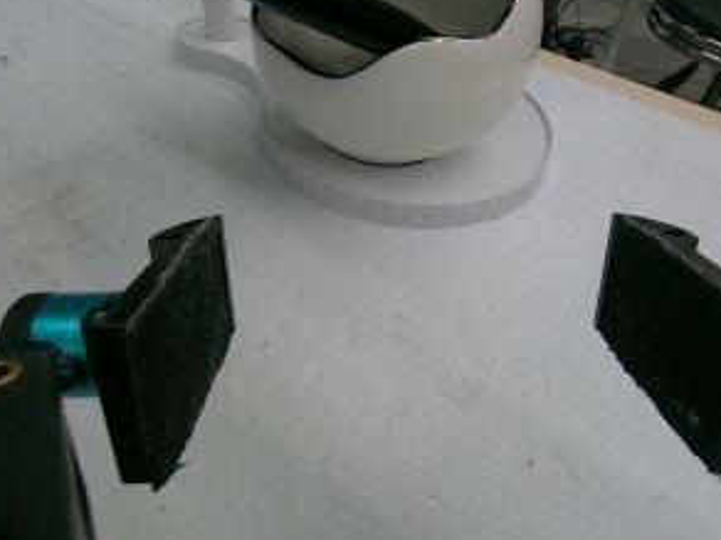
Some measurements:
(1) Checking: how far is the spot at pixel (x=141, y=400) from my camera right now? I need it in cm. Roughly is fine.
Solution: ~8 centimeters
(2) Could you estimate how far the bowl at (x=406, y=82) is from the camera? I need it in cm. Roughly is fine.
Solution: ~21 centimeters
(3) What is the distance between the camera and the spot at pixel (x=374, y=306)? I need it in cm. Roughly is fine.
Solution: ~23 centimeters
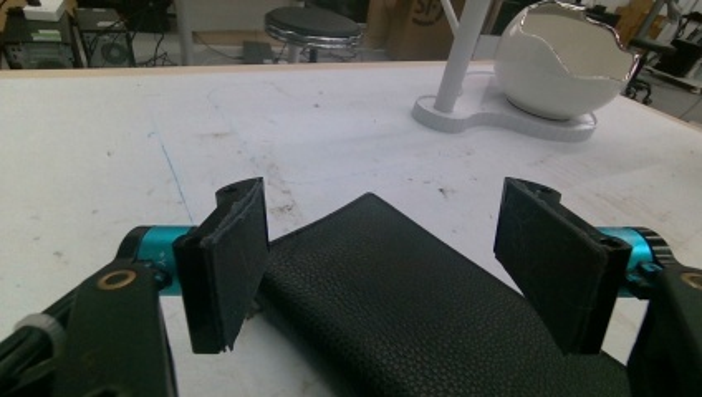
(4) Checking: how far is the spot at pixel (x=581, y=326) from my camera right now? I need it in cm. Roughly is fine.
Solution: ~7 centimeters
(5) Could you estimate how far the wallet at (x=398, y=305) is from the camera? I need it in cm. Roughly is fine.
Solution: ~16 centimeters
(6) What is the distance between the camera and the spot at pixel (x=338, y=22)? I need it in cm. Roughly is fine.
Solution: ~119 centimeters
